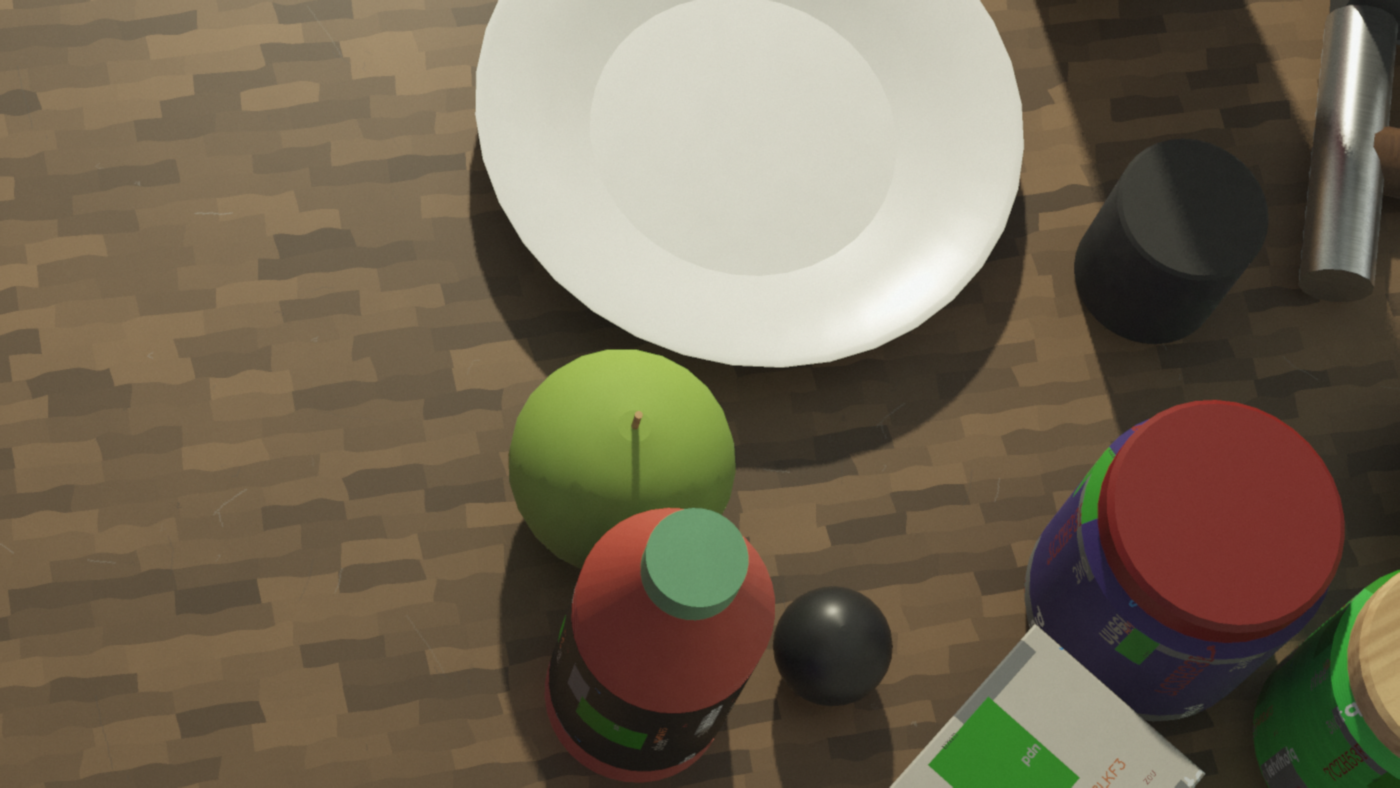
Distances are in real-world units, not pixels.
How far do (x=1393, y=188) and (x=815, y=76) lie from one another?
21.6 cm

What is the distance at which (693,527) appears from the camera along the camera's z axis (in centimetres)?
85.4

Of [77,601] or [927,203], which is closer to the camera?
[77,601]

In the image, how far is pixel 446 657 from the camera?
980 mm

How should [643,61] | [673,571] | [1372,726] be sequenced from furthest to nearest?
[643,61] → [1372,726] → [673,571]

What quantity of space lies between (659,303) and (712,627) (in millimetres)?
186

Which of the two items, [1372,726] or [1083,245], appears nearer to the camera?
[1372,726]

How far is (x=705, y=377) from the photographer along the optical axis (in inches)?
40.58

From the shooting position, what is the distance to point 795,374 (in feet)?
3.399

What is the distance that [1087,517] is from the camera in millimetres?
943

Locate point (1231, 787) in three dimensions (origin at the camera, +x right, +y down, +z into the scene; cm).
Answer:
(18.1, 13.4, 100.3)

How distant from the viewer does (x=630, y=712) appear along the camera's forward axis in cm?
90.1

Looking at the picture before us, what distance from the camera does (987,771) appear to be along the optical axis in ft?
3.005

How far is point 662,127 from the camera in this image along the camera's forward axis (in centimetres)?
105.9

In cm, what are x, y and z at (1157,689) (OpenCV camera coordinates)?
(15.0, 9.7, 96.8)

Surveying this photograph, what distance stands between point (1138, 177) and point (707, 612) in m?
0.260

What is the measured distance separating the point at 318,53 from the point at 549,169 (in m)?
0.095
